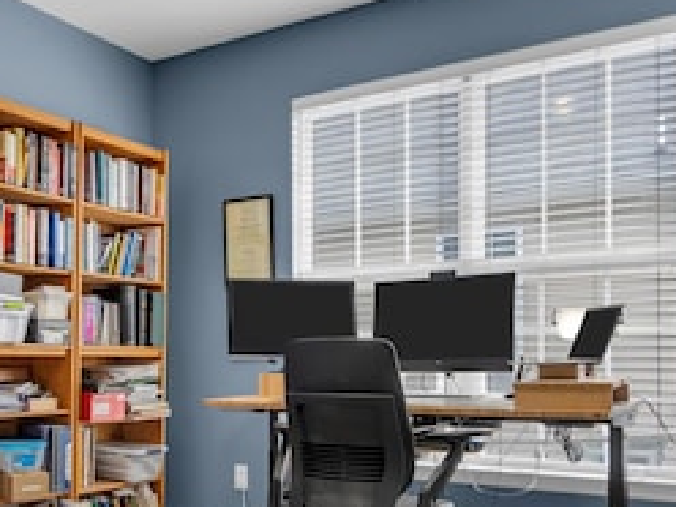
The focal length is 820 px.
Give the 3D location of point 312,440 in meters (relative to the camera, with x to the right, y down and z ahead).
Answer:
(-0.09, 0.62, 2.64)

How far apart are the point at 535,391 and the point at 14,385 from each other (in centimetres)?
221

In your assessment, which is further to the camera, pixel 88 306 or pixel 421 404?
pixel 88 306

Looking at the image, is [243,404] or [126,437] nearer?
[243,404]

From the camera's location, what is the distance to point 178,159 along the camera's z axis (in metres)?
4.63

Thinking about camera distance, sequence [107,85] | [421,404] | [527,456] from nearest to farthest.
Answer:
[421,404] → [527,456] → [107,85]

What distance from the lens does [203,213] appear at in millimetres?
4514

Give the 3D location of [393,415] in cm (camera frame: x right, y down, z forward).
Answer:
(16, 50, 249)

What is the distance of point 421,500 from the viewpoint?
8.55ft

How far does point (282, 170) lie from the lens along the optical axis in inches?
169

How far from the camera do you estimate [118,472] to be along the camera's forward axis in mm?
3805

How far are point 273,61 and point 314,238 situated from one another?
0.95 m

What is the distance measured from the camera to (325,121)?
4.27 meters

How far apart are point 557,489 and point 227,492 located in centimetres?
175

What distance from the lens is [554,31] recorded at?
146 inches

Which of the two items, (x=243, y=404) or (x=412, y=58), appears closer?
(x=243, y=404)

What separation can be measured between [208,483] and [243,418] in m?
0.43

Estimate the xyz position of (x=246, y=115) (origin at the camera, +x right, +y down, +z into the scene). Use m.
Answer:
(-0.50, -0.70, 4.45)

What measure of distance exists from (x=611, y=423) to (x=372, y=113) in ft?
6.47

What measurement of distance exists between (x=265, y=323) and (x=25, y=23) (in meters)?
1.88

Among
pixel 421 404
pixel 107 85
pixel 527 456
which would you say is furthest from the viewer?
pixel 107 85

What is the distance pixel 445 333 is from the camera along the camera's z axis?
10.8 ft

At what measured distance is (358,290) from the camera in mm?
4059
